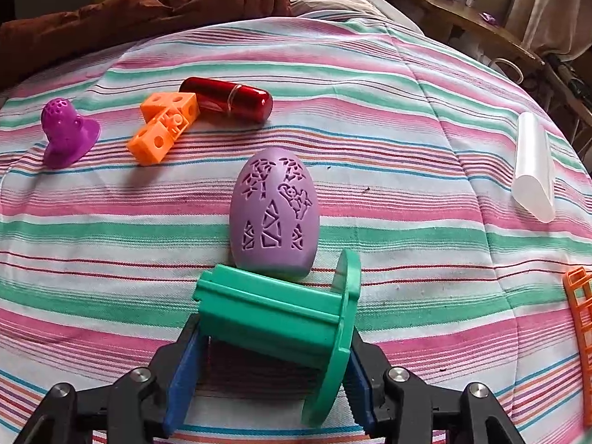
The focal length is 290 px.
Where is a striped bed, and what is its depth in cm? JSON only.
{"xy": [409, 143], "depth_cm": 18.6}
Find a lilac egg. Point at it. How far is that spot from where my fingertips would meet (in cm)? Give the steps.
Where the fingertips would meet: at (270, 323), depth: about 12.9 cm
Lilac egg: at (275, 217), depth: about 12.3 cm
Forward = object depth - fingertip depth = 12.3 - 12.9 = -0.6 cm
Right of the fingertips: about 0.2 cm
Down from the fingertips: about -4.8 cm
Straight-line distance = sqrt(forward^2 + right^2 + down^2) = sqrt((-0.6)^2 + 0.2^2 + (-4.8)^2) = 4.8 cm
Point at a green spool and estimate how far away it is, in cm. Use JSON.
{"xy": [284, 314], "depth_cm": 9.7}
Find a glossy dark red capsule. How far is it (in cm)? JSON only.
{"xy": [228, 100], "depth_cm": 17.5}
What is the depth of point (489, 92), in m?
0.249
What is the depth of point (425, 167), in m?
0.176
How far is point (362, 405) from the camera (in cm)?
7.2
